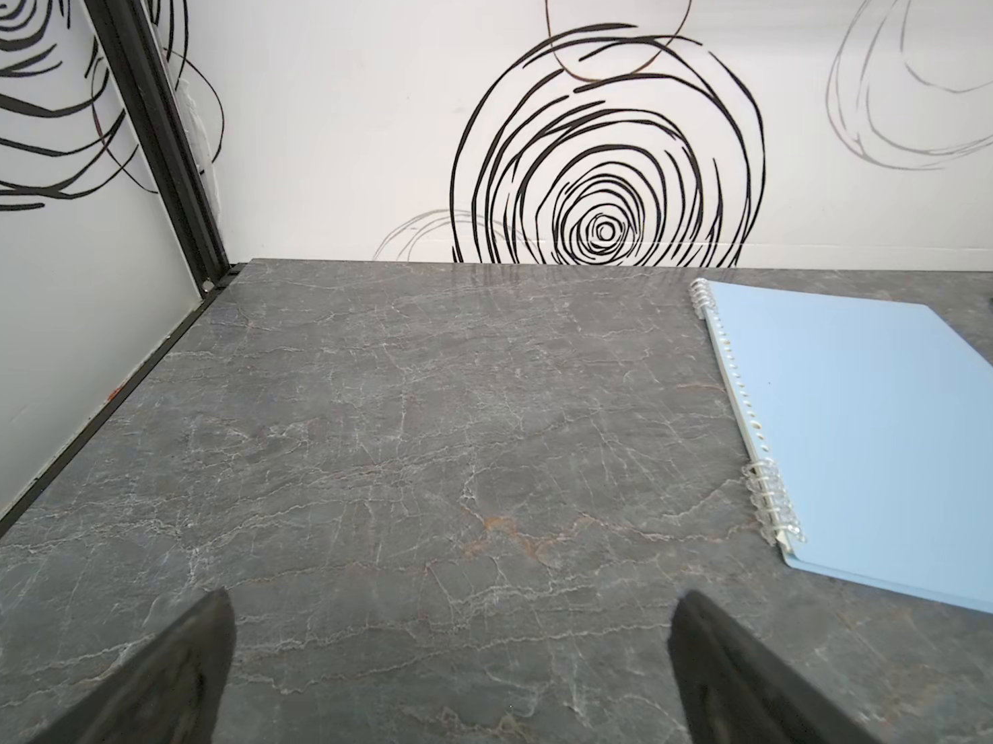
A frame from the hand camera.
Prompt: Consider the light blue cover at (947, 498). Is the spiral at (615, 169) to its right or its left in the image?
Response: left

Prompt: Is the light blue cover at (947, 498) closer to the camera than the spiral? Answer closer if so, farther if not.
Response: closer

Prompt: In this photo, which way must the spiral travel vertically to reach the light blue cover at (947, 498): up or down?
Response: down

